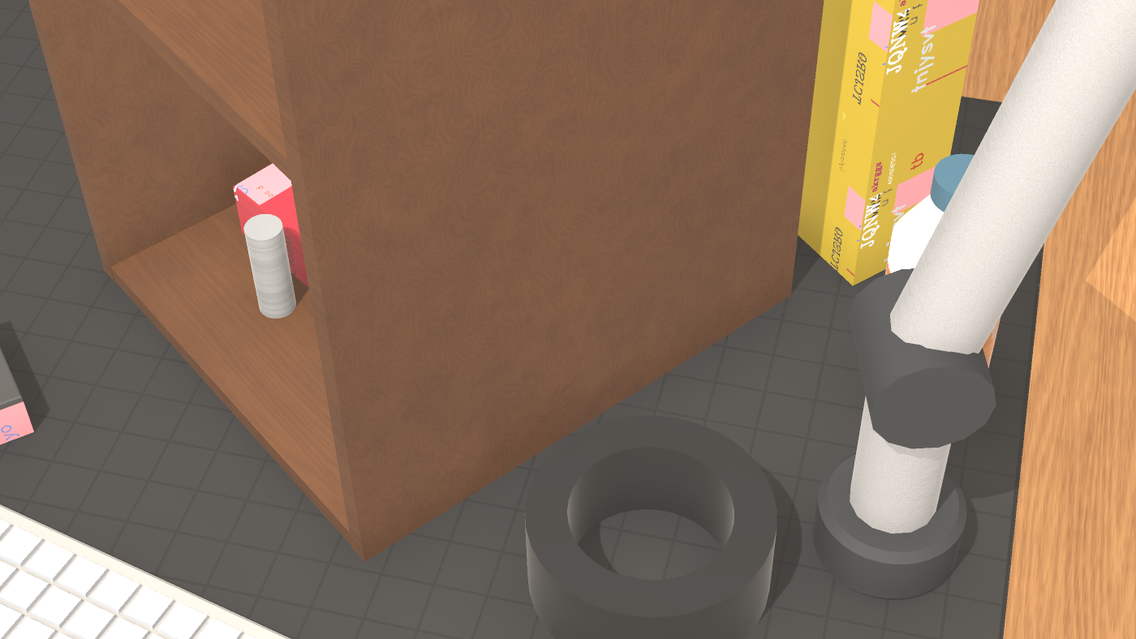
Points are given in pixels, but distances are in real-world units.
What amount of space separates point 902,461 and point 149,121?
431 millimetres

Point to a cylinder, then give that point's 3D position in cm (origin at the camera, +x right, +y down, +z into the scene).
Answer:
[270,265], at (-15.3, -2.8, 92.7)

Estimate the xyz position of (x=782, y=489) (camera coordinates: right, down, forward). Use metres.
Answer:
(0.106, 0.084, 0.886)

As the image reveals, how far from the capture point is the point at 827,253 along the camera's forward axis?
990 mm

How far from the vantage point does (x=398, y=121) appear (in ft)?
2.283

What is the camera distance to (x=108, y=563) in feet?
2.765

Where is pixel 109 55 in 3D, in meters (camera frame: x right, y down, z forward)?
(-0.230, -0.132, 0.901)

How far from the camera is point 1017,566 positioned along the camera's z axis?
5.540ft

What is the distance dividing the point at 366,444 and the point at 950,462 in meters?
0.296

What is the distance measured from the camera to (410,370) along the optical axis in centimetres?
79.4

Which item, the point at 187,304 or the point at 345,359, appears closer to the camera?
the point at 345,359

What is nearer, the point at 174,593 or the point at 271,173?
the point at 174,593

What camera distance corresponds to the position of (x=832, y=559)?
83.8 centimetres

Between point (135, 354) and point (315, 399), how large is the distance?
0.110 m

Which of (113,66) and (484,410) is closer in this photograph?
(484,410)

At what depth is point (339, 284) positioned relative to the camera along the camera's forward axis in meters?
0.729

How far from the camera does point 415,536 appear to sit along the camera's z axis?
2.851 feet

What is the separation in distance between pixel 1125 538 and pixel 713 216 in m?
0.981
